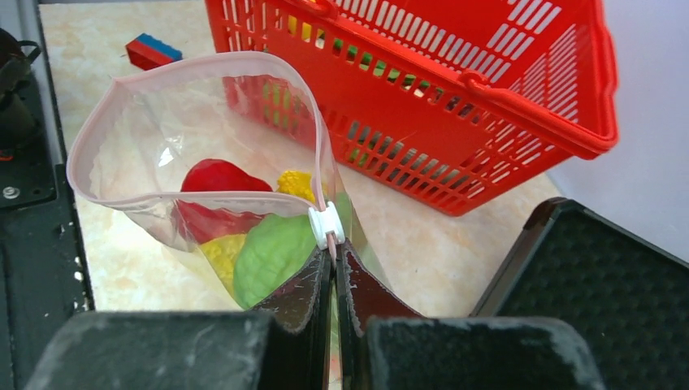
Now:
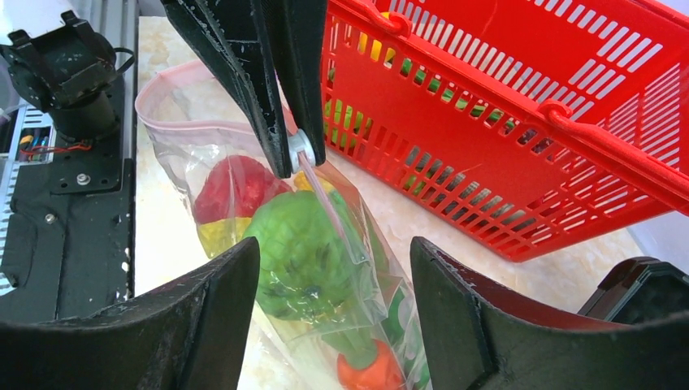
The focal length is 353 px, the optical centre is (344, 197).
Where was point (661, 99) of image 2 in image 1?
[562, 57]
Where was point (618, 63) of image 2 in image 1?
[526, 26]
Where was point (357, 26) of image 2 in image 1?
[286, 11]
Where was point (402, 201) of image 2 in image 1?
[349, 173]
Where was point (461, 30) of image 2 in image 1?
[385, 2]
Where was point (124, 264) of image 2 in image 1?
[77, 273]
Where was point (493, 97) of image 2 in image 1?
[419, 70]
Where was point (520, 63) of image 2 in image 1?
[443, 31]
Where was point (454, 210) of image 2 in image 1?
[397, 176]
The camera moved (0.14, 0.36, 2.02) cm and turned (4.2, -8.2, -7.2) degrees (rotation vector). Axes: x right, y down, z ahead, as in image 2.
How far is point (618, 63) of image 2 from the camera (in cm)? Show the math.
Same point in image 1: (526, 26)
Lens distortion: small
Without the rotation = (526, 26) rotated by (-4.2, 8.2, 7.2) degrees = (609, 71)
Parallax in x = 609 - 618 = -9 px, too small to triangulate
Depth by eye ≈ 48.1 cm
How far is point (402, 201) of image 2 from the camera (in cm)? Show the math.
Same point in image 1: (349, 173)
Lens distortion: small
Without the rotation = (349, 173) rotated by (-4.2, 8.2, 7.2) degrees = (401, 203)
Parallax in y = 203 - 201 = 2 px, too small to triangulate
Depth by eye ≈ 49.8 cm
